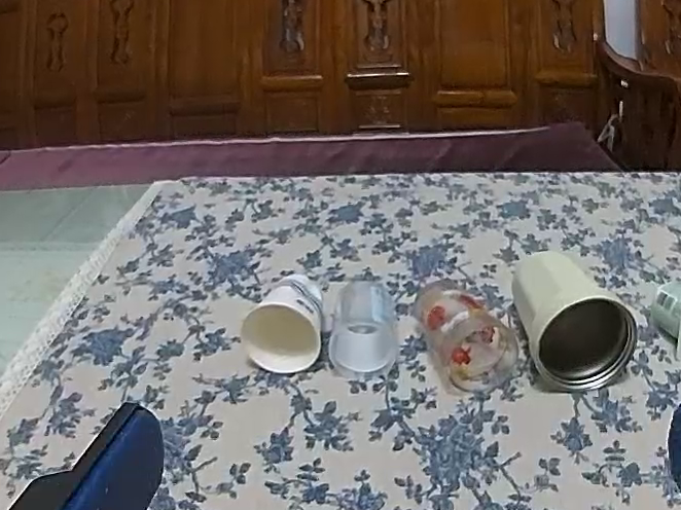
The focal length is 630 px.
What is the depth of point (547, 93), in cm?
160.7
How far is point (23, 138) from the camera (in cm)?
160.2
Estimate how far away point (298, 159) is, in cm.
142.0
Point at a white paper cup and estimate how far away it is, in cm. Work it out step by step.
Pixel: (284, 328)
Opposite edges: (262, 301), (318, 357)
Size in the image = √((318 − 262)² + (357 − 301)²) = 79 px
Actual size ≈ 6.9 cm
Depth = focal length × actual size ÷ size in the image = 630 × 6.9 ÷ 79 = 55.0 cm
